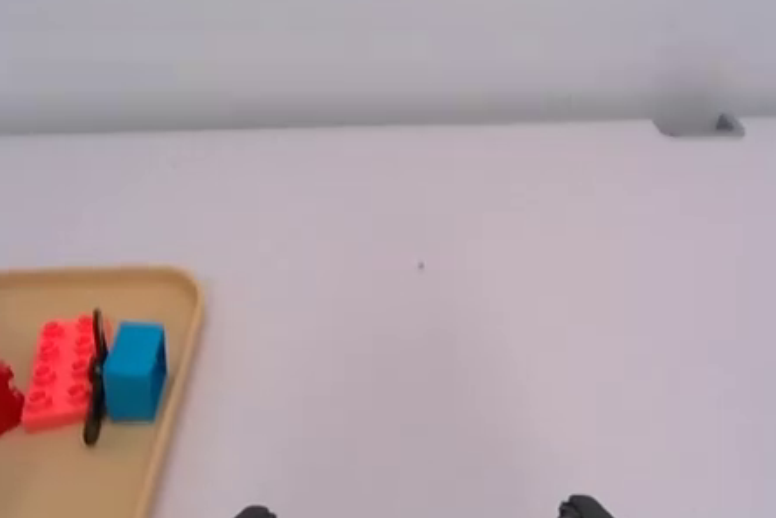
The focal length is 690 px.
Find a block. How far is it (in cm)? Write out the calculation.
Location: (138, 352)
Edge pixels: (134, 322), (134, 420)
Size in the image = 420 - 322 = 98 px
True size ≈ 4.3 cm
Depth = focal length * true size / size in the image = 690 * 4.3 / 98 = 30.3 cm
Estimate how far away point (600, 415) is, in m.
0.32
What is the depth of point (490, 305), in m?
0.37
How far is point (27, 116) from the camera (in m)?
0.54
